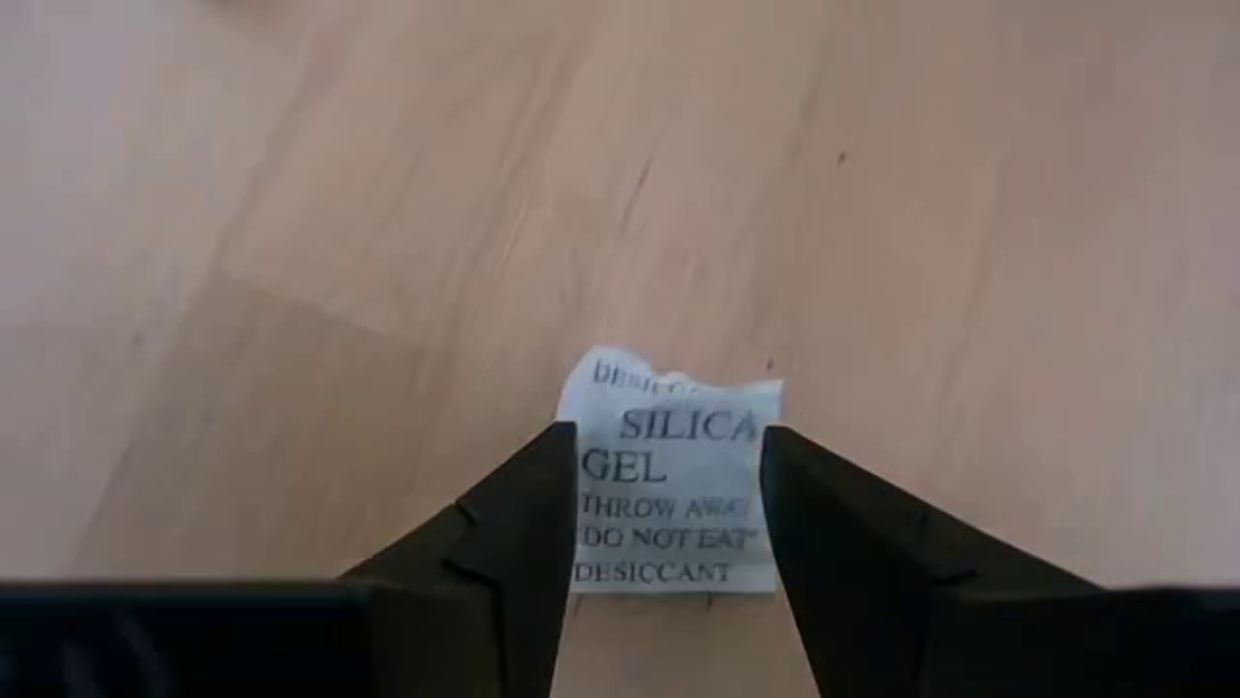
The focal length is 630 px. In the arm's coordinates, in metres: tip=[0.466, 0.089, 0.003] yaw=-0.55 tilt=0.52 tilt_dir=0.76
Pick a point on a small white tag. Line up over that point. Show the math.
Small white tag: pixel (673, 539)
Spot straight below the gripper: (666, 451)
Gap right in the image ≈ 0.002 m
Gap up in the image ≈ -0.016 m
Image right, in the arm's axes = (cos(yaw), sin(yaw)) = (cos(-0.55), sin(-0.55)) = (0.853, -0.523)
Image up, in the arm's axes = (-sin(yaw), cos(yaw)) = (0.523, 0.853)
Move = gap right * image right + gap up * image up = 0.002 * (0.853, -0.523) + (-0.016) * (0.523, 0.853) = (-0.007, -0.015) m
New position = tip + move = (0.466, 0.089) + (-0.007, -0.015) = (0.459, 0.074) m
Distance to move = sqrt((-0.007)^2 + (-0.015)^2) = 0.017 m
Lined up before moving (within 0.02 m)? 0.017 < 0.02, so yes
